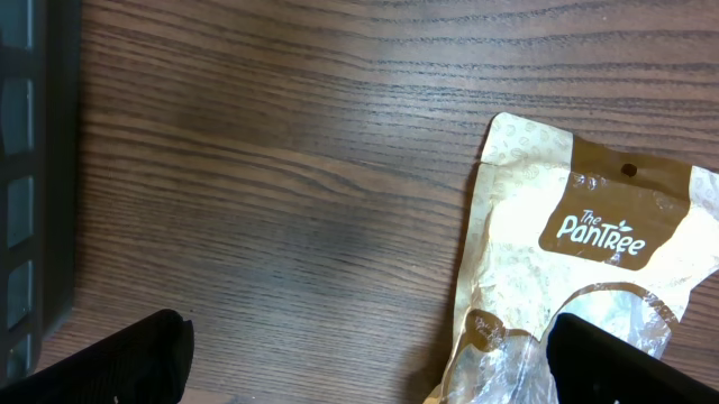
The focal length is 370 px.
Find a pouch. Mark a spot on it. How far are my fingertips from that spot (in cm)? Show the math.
Where the fingertips would meet: at (356, 331), depth ≈ 9.5 cm
Pouch: at (561, 258), depth ≈ 19.8 cm
Ahead = object depth - fingertip depth = 19.8 - 9.5 = 10.3 cm
Right of the fingertips ≈ 11.0 cm
Down from the fingertips ≈ -0.3 cm
Straight-line distance = sqrt(ahead^2 + right^2 + down^2) = sqrt(10.3^2 + 11.0^2 + (-0.3)^2) = 15.1 cm
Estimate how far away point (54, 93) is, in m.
0.163
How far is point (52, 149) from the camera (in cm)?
16.9
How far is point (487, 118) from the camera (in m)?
0.188
